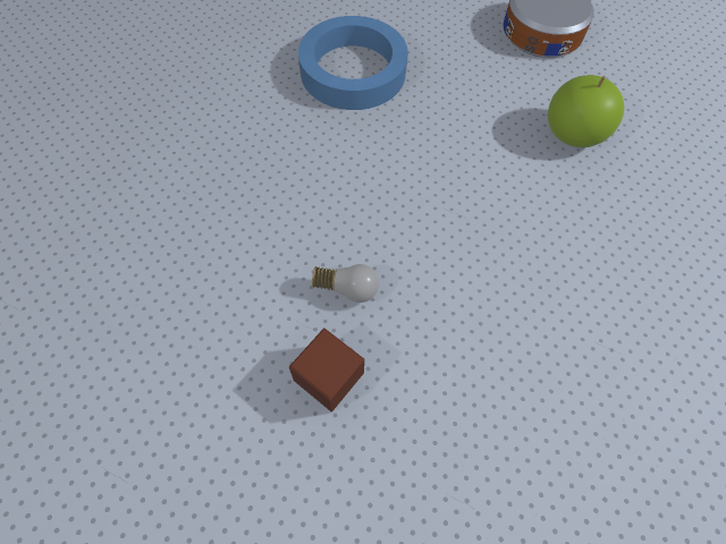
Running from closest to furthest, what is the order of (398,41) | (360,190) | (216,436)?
(216,436)
(360,190)
(398,41)

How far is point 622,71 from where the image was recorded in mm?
525

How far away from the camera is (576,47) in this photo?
52.9 centimetres

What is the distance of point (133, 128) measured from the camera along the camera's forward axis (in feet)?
1.562

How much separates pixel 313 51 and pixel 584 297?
0.334 m

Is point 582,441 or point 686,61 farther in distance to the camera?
point 686,61

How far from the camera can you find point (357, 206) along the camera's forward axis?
1.443 feet

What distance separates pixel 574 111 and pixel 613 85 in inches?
1.62

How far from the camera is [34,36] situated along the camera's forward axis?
0.532 m

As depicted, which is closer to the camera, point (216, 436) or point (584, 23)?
point (216, 436)

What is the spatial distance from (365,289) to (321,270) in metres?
0.038

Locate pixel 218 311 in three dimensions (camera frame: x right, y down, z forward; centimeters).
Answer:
(-11.0, 3.0, 39.2)

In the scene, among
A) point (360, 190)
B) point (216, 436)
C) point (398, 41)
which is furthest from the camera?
point (398, 41)

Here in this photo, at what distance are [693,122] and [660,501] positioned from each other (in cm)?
35.5

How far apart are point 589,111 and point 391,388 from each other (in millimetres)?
282

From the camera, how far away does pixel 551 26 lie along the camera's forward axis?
502 millimetres

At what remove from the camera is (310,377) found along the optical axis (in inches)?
13.11

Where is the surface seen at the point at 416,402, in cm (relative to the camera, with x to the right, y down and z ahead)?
(3.8, 9.2, 36.2)

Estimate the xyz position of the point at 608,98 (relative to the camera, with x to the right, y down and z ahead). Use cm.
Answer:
(20.5, -14.5, 42.9)

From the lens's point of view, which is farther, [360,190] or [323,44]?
[323,44]

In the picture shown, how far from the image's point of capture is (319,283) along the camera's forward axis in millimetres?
386

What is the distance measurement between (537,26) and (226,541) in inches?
20.33

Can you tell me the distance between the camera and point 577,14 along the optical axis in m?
0.512
